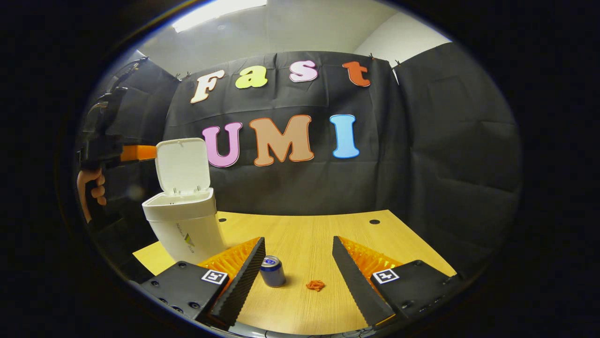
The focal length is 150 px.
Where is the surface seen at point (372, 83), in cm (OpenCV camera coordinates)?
(55.7, -82.2, 77.8)

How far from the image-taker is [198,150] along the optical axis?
1.367 feet

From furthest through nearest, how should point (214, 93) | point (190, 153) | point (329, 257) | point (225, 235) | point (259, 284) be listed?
point (214, 93) → point (225, 235) → point (329, 257) → point (190, 153) → point (259, 284)

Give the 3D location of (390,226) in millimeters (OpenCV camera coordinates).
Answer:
(475, 236, 633)

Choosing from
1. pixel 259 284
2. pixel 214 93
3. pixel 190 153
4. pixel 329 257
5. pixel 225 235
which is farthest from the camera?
pixel 214 93

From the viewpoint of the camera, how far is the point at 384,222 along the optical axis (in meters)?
0.695

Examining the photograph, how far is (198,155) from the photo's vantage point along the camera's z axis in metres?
0.420

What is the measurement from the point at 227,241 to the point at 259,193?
41.2 centimetres

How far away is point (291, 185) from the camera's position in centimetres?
92.6

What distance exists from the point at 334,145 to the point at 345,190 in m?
0.313

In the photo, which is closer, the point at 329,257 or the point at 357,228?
the point at 329,257

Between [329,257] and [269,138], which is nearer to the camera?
[329,257]

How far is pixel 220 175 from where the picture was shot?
2.992 feet

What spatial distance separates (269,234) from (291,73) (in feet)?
3.630

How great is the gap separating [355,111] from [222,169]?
0.936 meters

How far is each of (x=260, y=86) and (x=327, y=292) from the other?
3.933 ft

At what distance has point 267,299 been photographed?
285 mm

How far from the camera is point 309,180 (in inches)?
36.07

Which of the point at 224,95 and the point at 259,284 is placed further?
the point at 224,95

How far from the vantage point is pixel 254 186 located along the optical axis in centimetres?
93.1

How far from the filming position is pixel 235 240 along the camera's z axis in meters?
0.624

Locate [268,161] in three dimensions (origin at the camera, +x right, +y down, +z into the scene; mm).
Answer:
(-154, -153, 900)

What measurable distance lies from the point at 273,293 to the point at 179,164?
519 mm
